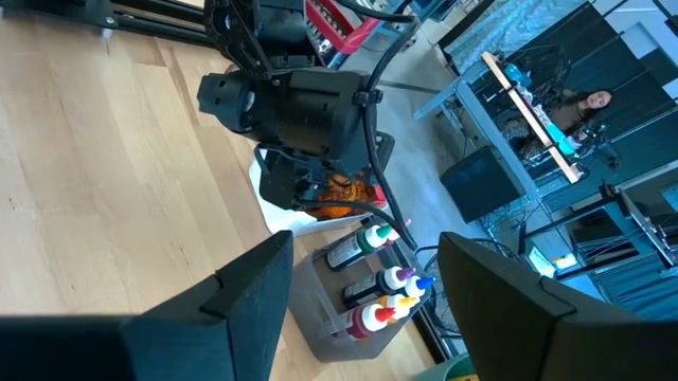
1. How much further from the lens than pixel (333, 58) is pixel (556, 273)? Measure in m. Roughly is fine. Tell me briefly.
Roughly 2.6 m.
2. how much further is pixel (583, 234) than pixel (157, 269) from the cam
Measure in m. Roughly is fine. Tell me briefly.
by 2.8 m
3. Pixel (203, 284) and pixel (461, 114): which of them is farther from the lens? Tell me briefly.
I'd go with pixel (461, 114).
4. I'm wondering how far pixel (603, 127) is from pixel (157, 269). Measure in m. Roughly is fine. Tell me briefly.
About 3.4 m apart.
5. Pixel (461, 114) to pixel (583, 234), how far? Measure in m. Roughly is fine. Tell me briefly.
Straight line: 1.6 m.
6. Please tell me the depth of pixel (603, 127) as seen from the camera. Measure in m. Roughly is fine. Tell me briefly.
The camera is 2.8 m from pixel (603, 127).
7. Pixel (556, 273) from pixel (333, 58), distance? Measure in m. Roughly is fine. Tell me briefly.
Estimated: 3.4 m.
